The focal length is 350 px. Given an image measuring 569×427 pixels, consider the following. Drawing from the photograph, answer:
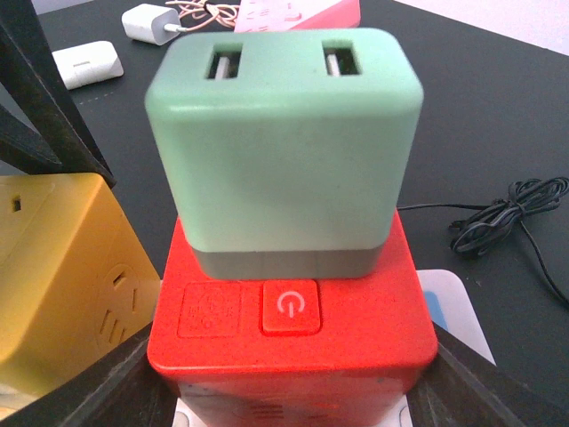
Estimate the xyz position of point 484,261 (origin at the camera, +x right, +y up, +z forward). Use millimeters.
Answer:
(108, -25, 182)

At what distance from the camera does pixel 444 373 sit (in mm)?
68

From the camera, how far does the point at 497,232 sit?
0.172m

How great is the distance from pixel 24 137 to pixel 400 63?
11.2 cm

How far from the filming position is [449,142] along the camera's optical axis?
0.247 m

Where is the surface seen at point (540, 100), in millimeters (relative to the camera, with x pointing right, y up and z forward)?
(210, 92, 278)

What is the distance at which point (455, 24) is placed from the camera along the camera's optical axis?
381 mm

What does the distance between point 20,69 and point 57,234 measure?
0.042 metres

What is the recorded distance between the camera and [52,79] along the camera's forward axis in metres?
0.093

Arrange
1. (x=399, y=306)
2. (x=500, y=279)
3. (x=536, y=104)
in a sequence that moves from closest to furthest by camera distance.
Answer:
1. (x=399, y=306)
2. (x=500, y=279)
3. (x=536, y=104)

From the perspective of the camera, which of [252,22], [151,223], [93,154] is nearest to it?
[93,154]

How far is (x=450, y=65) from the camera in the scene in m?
0.321

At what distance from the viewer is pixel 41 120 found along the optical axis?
0.095 meters

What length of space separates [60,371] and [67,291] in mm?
19

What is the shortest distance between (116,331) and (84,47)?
329mm

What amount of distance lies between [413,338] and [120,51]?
40.7 cm

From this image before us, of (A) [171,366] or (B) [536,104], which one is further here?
(B) [536,104]

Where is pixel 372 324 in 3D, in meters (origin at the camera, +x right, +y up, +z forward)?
(0.019, -0.023, 0.072)

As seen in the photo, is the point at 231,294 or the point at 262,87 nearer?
the point at 262,87

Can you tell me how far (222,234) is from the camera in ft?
0.217

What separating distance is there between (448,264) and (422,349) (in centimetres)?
12.8

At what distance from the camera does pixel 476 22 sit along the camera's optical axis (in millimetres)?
413

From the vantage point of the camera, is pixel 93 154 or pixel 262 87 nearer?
pixel 262 87
